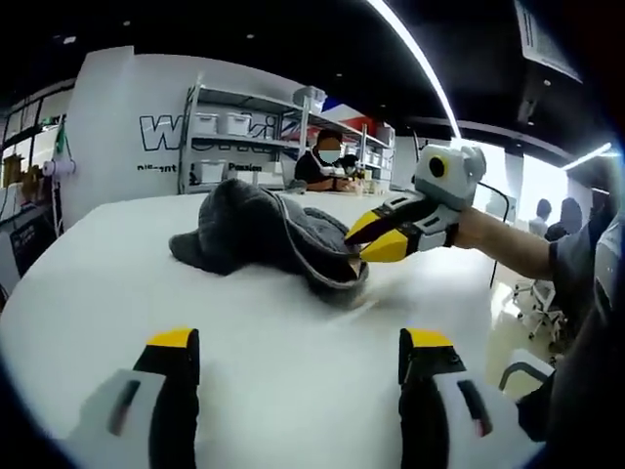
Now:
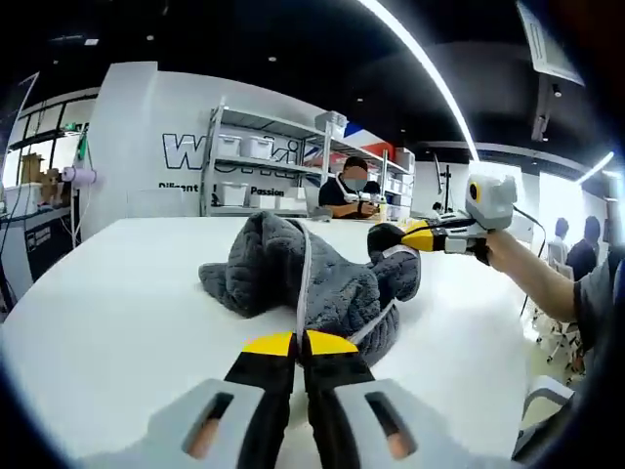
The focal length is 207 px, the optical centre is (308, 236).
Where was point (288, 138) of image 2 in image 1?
[266, 113]
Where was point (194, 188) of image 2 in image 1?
[172, 168]
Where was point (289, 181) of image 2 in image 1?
[266, 156]
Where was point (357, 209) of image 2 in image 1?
[332, 186]
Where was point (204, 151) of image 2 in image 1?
[181, 131]
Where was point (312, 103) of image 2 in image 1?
[290, 78]
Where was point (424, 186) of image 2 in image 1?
[403, 160]
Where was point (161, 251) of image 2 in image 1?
[140, 229]
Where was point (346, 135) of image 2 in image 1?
[324, 109]
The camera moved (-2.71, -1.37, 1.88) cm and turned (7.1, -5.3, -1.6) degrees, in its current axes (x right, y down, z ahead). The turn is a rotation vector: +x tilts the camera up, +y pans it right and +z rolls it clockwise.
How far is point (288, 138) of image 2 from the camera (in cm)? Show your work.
Same point in image 1: (266, 113)
Lens distortion: too large to triangulate
Estimated depth ≈ 289.8 cm
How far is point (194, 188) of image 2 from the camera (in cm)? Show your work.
Same point in image 1: (172, 168)
Lens distortion: too large to triangulate
Estimated depth ≈ 224.3 cm
